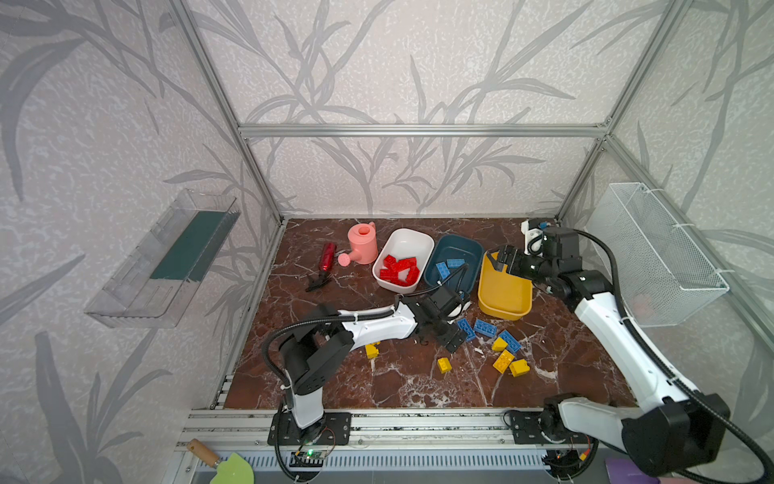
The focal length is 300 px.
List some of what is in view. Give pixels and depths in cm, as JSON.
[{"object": "red square lego", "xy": [389, 261], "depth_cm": 103.9}, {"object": "yellow lego", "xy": [444, 366], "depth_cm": 82.9}, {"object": "yellow lego right long", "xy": [502, 363], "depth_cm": 84.9}, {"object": "yellow lego", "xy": [520, 367], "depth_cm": 83.0}, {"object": "yellow lego right small", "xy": [499, 344], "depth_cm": 86.9}, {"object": "pink watering can", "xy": [363, 238], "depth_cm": 101.3}]
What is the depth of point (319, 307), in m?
0.50
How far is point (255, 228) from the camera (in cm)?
111.6
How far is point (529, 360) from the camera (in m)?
0.86
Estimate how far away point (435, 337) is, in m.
0.78
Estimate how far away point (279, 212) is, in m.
1.25
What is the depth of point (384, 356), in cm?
87.1
